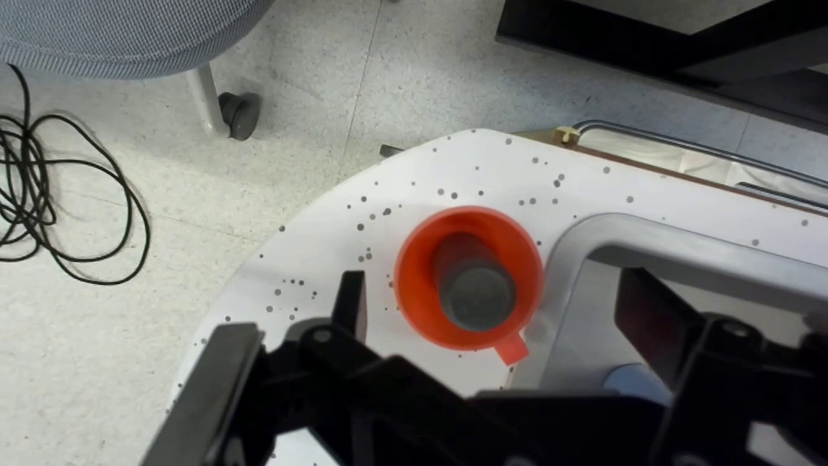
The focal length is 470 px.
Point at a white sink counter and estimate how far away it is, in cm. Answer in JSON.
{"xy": [330, 239], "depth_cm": 22.1}
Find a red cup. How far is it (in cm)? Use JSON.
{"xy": [408, 285], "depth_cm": 18.0}
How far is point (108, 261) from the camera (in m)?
0.804
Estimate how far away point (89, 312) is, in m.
0.824
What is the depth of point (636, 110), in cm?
74.0
